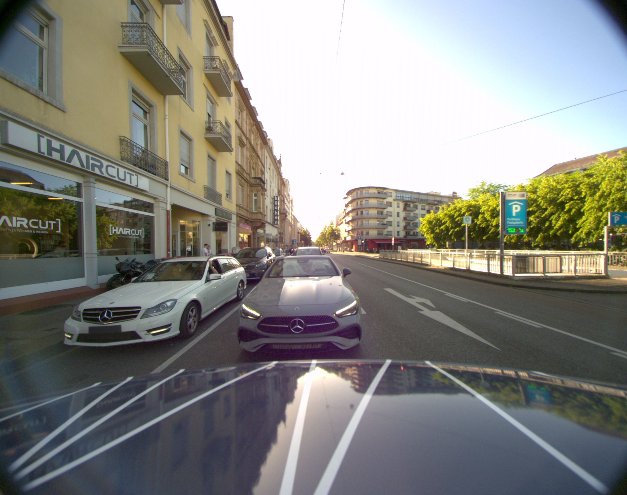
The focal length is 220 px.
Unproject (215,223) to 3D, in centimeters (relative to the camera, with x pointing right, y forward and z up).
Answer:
(-678, 1498, 180)

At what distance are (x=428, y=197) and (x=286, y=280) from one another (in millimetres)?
76386

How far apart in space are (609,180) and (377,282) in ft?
57.3

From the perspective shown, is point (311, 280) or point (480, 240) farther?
point (480, 240)

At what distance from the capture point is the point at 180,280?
5.58 meters

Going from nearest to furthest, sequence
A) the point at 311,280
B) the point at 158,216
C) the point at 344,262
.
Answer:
the point at 311,280 → the point at 158,216 → the point at 344,262

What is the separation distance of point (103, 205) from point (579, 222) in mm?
26682

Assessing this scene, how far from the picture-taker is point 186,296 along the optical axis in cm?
410

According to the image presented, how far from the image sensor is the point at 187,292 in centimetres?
423

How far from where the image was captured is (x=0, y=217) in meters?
8.39

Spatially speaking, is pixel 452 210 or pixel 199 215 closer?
pixel 199 215

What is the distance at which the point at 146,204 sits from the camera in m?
9.18

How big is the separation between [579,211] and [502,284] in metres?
14.4

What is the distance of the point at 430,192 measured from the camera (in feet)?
226

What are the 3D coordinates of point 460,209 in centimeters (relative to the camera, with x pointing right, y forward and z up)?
(1902, 2875, 530)

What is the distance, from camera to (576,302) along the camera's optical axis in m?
6.72

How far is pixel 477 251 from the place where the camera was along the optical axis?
26712 millimetres

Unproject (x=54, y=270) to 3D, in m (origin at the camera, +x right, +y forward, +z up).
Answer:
(-7.00, 5.91, -0.54)

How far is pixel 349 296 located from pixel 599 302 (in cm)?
836

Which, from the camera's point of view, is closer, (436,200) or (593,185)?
(593,185)

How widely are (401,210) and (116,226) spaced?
6562cm

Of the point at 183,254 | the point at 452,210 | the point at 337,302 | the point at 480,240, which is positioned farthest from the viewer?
the point at 452,210

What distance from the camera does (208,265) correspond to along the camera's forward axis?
5.34 m
